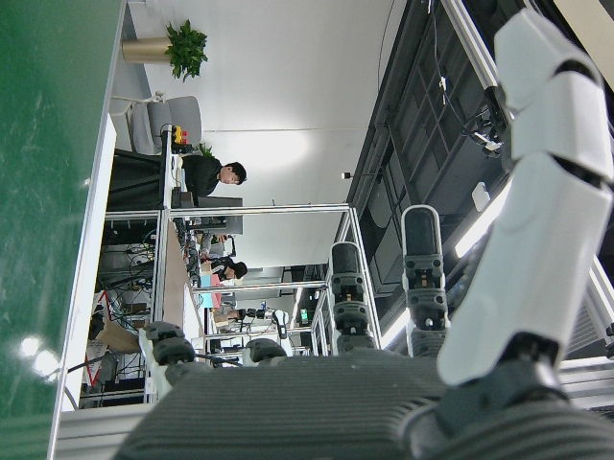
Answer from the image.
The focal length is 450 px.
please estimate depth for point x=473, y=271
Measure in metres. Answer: 0.102
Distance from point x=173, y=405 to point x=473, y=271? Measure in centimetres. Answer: 7.3
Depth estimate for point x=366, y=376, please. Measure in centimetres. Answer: 10.4
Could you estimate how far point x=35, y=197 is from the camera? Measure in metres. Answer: 0.353
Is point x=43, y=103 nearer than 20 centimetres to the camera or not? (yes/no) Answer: no
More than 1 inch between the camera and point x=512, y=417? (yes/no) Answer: yes
